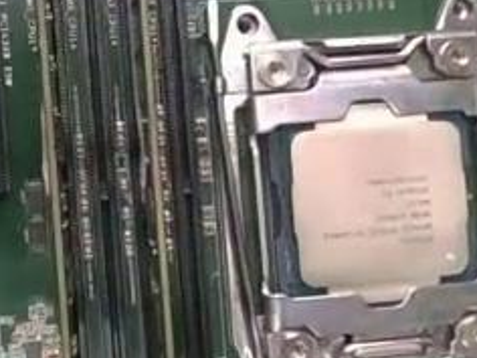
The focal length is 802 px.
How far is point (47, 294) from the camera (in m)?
0.202
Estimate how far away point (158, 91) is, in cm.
20.2
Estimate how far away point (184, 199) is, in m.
0.202
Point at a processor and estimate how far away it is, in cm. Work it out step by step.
Position in the image: (378, 207)
Edges: (378, 106), (378, 298)
Span in pixels = 298 − 106 = 192 px
Actual span ≈ 4.8 cm
Depth = focal length × actual span ÷ span in pixels = 802 × 4.8 ÷ 192 = 20.1 cm
